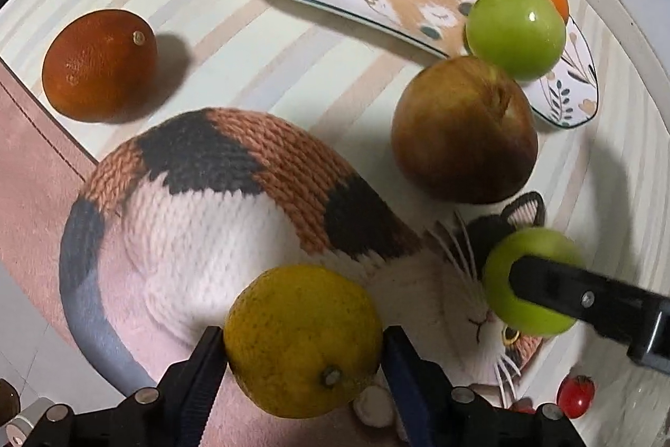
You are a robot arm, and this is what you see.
Query: How wide does the yellow-green citrus measure?
Result: 5.2 centimeters.
Query: ok so the yellow-green citrus and the cat-shaped mat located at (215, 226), which one is further away from the camera in this shot
Result: The cat-shaped mat.
Query: The dark orange — depth?
Result: 9.3 centimeters.
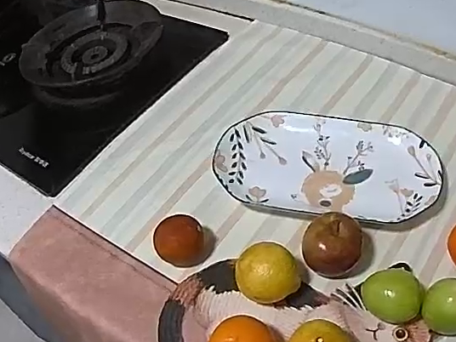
Query: How wide does the dark apple measure?
Result: 6.3 centimeters.
Query: ok so the gas stove and the cat-shaped mat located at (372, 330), which one is further away from the camera in this shot
Result: The gas stove.
Query: The brown fruit — depth?
Result: 54.3 centimeters.
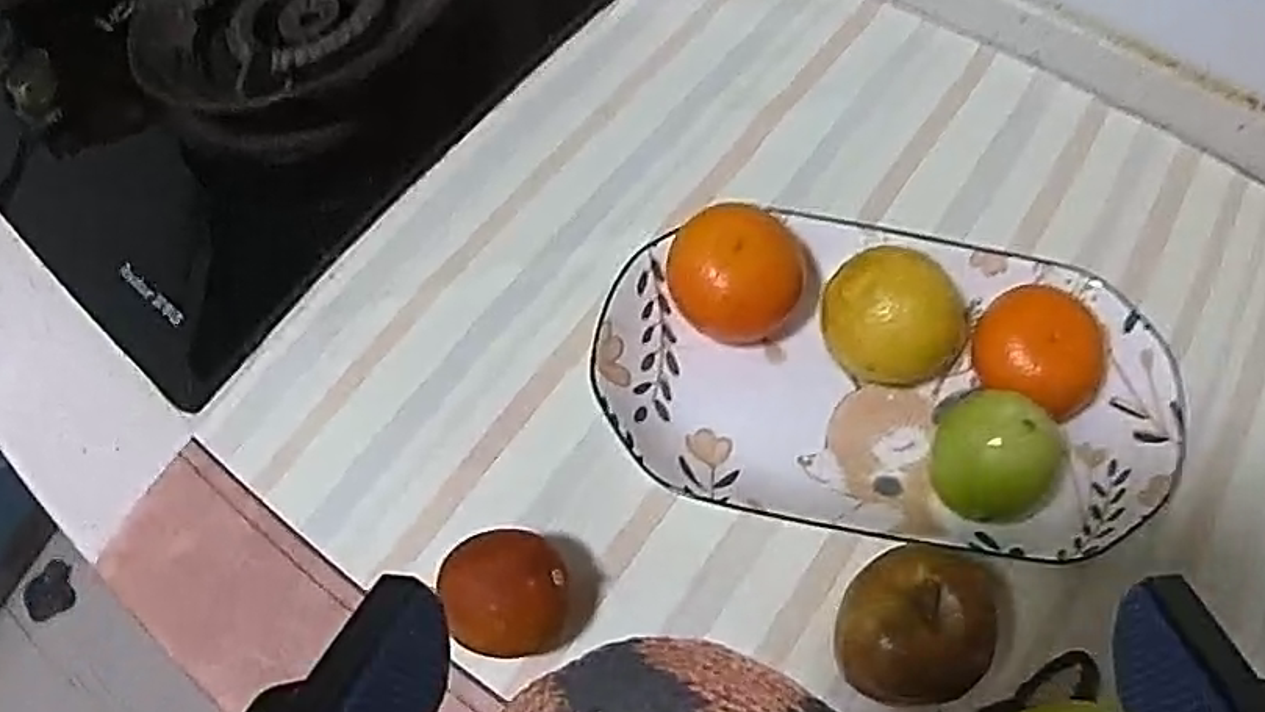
Query: How wide does the green fruit located at (998, 456) measure?
Result: 5.7 centimeters.
Query: ok so the gas stove and the green fruit located at (998, 456), which one is further away from the camera in this shot
Result: The gas stove.
Query: The dark red fruit located at (519, 592) — depth?
Result: 35.1 centimeters.
